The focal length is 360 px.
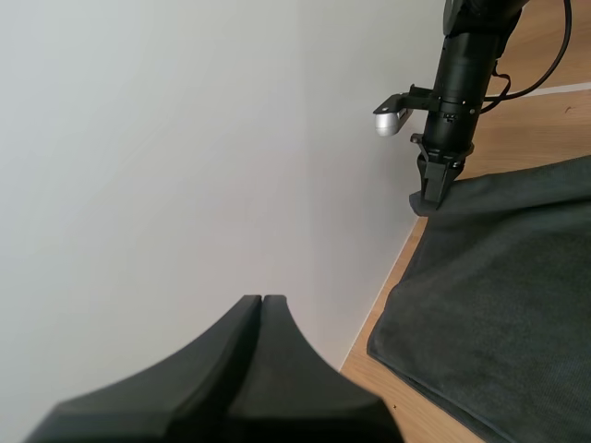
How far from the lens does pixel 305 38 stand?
43.2 cm

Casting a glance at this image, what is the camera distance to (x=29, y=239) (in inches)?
12.76

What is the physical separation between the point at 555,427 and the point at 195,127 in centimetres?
47.1

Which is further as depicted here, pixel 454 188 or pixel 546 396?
pixel 454 188

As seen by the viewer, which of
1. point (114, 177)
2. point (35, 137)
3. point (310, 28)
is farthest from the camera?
point (310, 28)

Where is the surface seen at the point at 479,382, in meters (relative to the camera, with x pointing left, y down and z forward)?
(-0.205, 0.189, 0.411)

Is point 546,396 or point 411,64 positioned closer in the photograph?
point 546,396

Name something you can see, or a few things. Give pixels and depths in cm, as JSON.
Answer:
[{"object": "towel", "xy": [498, 277], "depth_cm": 45.3}]

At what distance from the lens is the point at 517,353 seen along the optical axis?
0.40m

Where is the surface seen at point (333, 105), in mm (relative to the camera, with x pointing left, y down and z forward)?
(-42, -151, 473)

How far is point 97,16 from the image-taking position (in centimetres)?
31.8

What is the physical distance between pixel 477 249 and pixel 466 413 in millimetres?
206

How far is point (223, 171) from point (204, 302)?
15.9 centimetres

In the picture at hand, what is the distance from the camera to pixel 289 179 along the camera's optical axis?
46.0 centimetres

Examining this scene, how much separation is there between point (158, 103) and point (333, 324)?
1.281 ft

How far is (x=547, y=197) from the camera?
0.41 meters

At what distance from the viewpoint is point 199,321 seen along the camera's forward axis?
1.415 ft

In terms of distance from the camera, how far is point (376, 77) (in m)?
0.50
